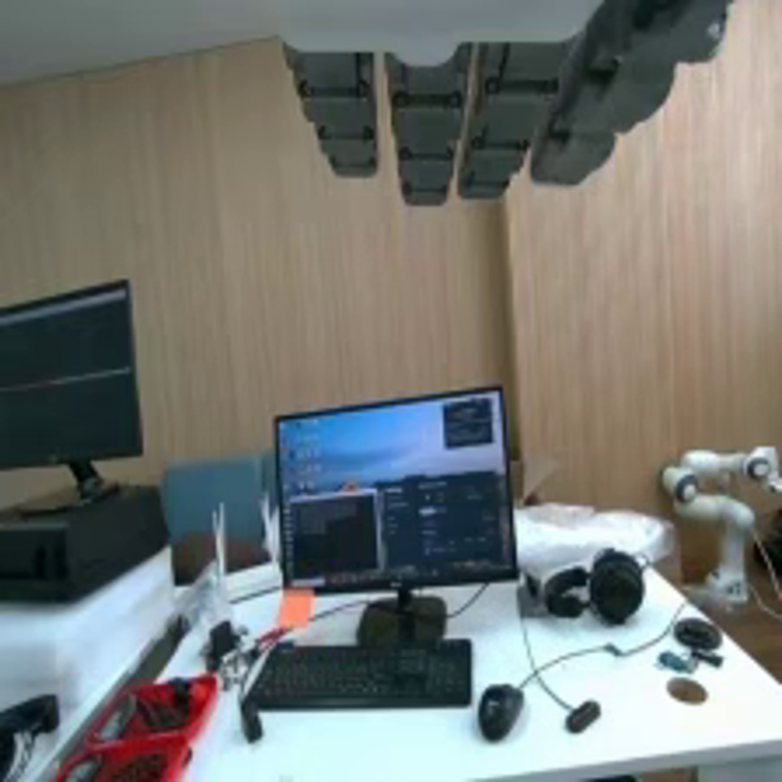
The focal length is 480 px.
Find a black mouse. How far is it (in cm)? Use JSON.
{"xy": [500, 703], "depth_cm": 79.3}
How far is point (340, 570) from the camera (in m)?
1.10
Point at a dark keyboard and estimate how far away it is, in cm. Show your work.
Location: (427, 675)
Edge pixels: (263, 673), (469, 673)
Apparent span = 469 - 263 = 206 px
Physical span: about 42.4 cm
Depth = focal length * physical span / apparent span = 480 * 42.4 / 206 = 98.8 cm
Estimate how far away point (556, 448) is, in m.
2.54
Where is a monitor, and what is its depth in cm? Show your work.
Location: (403, 493)
Edge pixels: (282, 511), (508, 492)
Apparent span = sqrt((508 - 282)^2 + (511 - 492)^2) = 227 px
Physical span: about 52.5 cm
Depth = focal length * physical span / apparent span = 480 * 52.5 / 227 = 111.0 cm
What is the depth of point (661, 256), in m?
2.53
